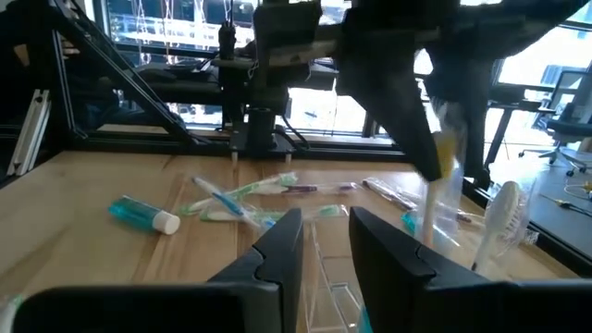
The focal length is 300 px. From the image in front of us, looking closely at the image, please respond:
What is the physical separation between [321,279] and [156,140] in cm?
45.1

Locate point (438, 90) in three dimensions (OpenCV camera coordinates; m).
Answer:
(0.080, -0.045, 0.174)

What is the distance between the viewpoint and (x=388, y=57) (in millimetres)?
150

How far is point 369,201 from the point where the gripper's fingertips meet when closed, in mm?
392

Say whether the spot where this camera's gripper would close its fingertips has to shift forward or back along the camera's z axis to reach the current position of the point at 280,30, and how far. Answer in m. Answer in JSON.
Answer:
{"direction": "forward", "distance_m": 0.033}

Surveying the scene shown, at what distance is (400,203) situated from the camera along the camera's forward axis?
48.3 centimetres

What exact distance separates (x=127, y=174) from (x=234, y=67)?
0.58m

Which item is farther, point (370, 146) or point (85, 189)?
point (370, 146)

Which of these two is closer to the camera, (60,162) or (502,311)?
(502,311)

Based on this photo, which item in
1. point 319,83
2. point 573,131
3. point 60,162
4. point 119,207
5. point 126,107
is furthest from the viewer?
point 573,131

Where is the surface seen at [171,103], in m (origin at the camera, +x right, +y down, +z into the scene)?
(-0.421, -0.206, 0.965)

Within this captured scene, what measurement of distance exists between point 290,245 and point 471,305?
0.136 feet

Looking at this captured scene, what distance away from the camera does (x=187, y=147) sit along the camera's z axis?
1.924 feet

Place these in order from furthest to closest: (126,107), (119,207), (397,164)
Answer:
(126,107), (397,164), (119,207)

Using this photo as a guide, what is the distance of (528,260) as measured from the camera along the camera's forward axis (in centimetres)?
37.5

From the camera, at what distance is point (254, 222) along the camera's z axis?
37.3 cm

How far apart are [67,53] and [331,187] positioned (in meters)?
0.51

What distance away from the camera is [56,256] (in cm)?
29.9

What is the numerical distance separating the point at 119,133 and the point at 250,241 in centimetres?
42.5

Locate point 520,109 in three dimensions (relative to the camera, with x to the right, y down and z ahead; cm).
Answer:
(198.6, -51.7, 268.8)

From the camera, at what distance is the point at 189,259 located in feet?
1.04

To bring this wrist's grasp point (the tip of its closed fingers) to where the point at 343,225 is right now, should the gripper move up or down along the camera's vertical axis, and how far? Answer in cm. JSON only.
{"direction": "down", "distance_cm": 6.2}

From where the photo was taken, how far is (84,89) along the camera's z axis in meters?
1.24

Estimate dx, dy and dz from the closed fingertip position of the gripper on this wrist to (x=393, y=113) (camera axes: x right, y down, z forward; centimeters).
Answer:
(3.7, -4.6, 4.4)

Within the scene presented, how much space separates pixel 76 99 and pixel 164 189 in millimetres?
270

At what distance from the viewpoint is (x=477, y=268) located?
0.547ft

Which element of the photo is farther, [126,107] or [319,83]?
[126,107]
